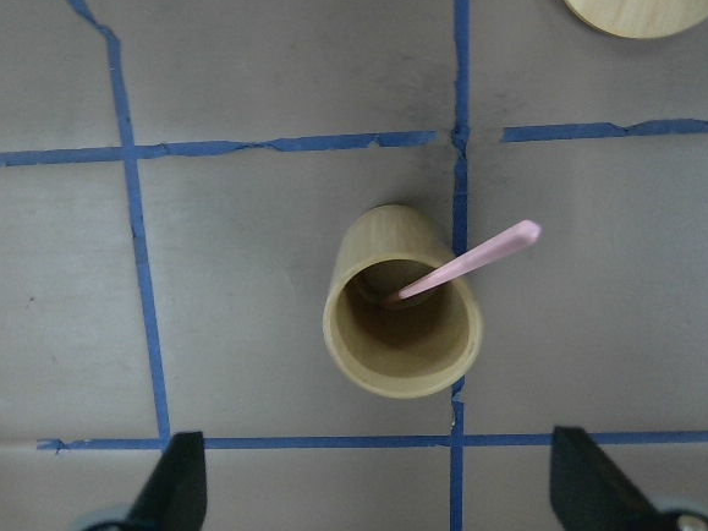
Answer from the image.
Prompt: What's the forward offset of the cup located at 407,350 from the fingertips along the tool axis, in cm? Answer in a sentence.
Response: Looking down the gripper's axis, the fingertips are behind the cup located at 407,350 by 18.7cm.

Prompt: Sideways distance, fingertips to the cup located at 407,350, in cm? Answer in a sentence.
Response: In the left-right direction, the cup located at 407,350 is displaced from the claw by 3.4cm to the right.

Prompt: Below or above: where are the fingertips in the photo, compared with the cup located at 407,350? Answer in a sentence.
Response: The fingertips appear below the cup located at 407,350 in the photo.

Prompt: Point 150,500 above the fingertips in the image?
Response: No.

